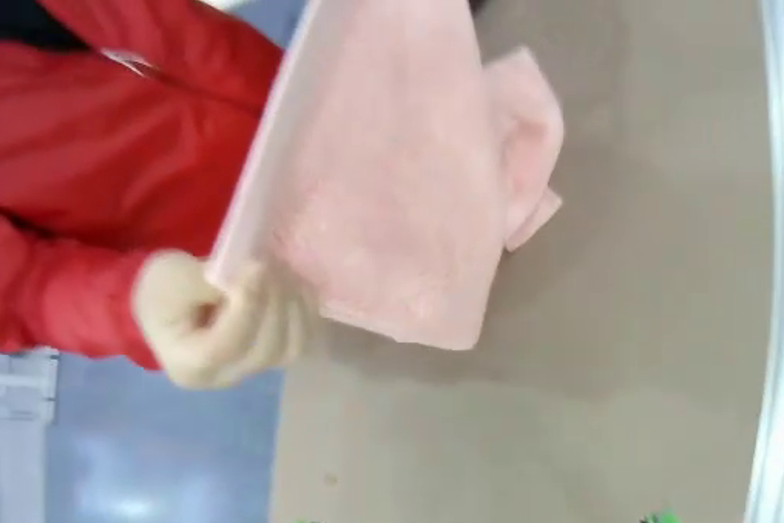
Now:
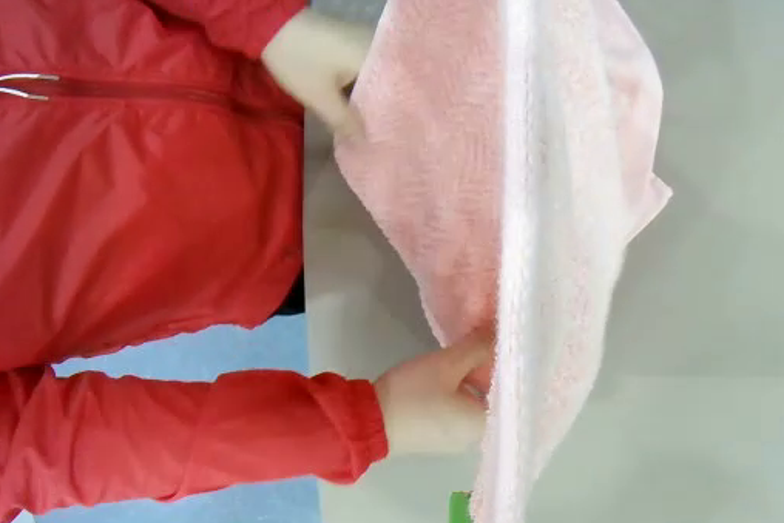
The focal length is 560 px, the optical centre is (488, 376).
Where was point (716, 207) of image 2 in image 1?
[597, 213]
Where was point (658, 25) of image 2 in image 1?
[568, 87]
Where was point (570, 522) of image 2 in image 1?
[464, 471]
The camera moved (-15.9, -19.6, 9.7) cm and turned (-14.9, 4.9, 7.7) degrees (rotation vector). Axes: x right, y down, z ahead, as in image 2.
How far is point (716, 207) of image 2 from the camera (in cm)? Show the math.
Match in image 1: (597, 213)
Lens distortion: too large to triangulate
Depth by eye: about 44.0 cm
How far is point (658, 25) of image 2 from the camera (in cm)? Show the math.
Match in image 1: (568, 87)
Lens distortion: too large to triangulate
Depth by eye: about 41.3 cm
